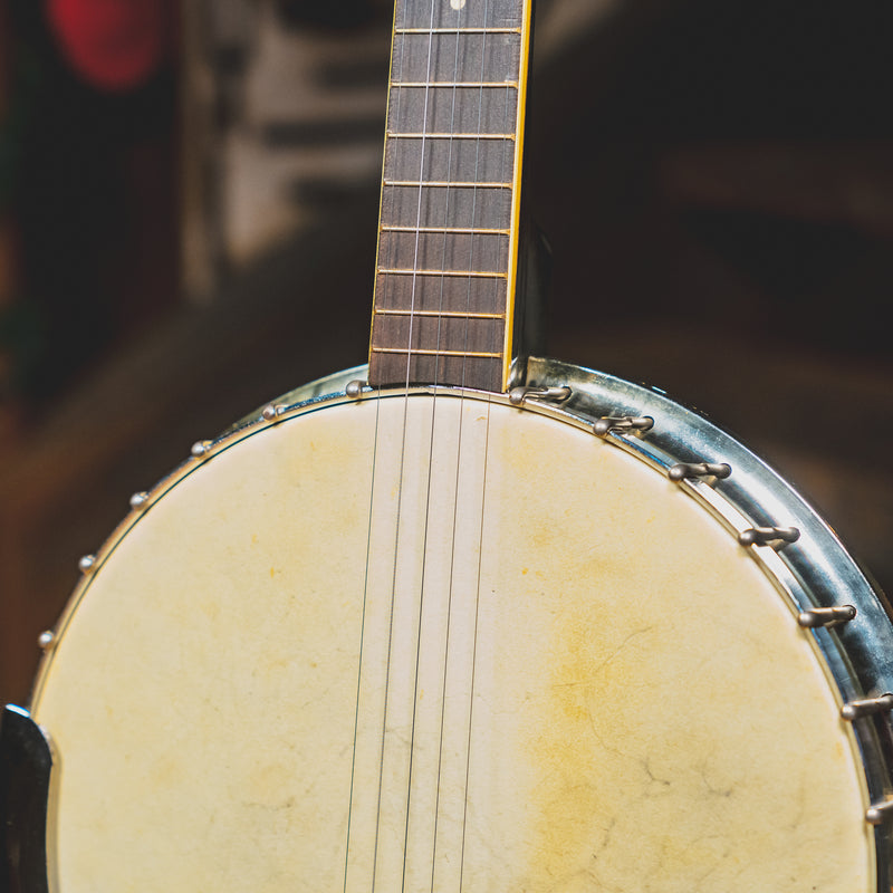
What's the as-the-crow-flies distance from the fret wire located at <440, 314> to the metal hardware located at <826, 616>?
180 millimetres
Compute the real length of the fret wire located at <440, 314>.
49 millimetres, roughly.
From where this photo was taken, how far away is the metal hardware located at <826, 616>?
541 millimetres from the camera.
How far does the fret wire located at <440, 314> lie from the point of view of this shot?
I'd say 600 millimetres.
